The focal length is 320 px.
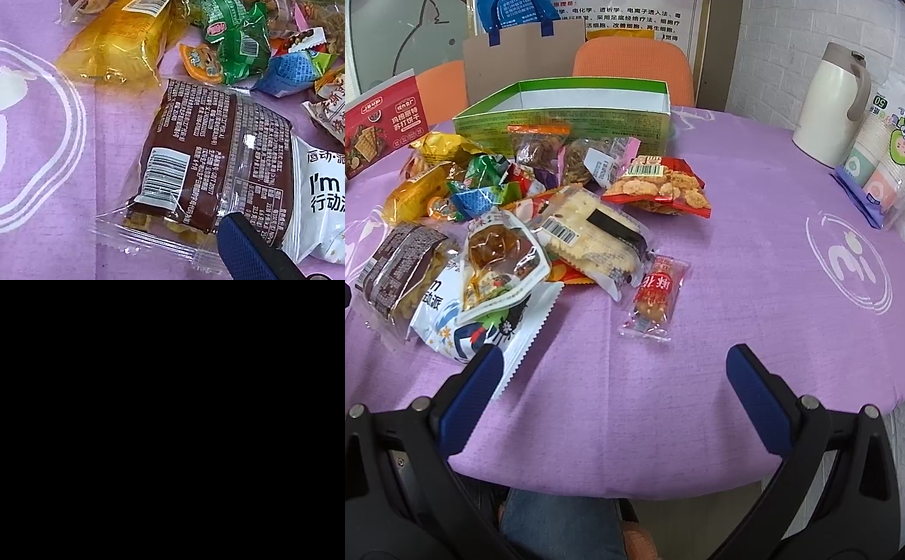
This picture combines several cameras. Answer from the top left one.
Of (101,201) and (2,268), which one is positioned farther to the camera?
(101,201)

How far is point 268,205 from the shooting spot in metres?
0.15

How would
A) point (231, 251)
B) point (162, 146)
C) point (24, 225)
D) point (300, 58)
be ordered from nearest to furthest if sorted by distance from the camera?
1. point (231, 251)
2. point (24, 225)
3. point (162, 146)
4. point (300, 58)

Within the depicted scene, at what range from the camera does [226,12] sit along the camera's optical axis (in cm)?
22.8

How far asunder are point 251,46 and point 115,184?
132 millimetres

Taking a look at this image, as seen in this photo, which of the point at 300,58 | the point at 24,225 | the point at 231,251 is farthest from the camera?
the point at 300,58

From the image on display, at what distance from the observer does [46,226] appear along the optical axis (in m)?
0.13

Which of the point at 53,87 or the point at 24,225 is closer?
the point at 24,225

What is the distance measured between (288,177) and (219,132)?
4.3cm

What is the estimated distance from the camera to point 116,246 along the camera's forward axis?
0.14m

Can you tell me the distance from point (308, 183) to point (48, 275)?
14.0 cm

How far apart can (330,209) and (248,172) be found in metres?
0.05

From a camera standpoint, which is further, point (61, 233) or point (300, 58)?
point (300, 58)

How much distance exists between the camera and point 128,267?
0.14m

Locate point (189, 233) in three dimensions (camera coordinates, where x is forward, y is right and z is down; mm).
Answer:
(144, 9, 42)

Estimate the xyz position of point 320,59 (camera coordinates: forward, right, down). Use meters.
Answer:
(0.215, 0.111, -0.055)

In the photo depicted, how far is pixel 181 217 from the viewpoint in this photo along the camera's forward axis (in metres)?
0.14

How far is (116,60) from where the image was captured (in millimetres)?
186

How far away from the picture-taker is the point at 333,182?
0.16 metres

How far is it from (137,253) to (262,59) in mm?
153

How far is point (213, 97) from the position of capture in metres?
0.18

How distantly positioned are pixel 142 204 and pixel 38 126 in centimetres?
6.8

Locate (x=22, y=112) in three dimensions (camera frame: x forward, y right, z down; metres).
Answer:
(0.157, -0.079, -0.015)
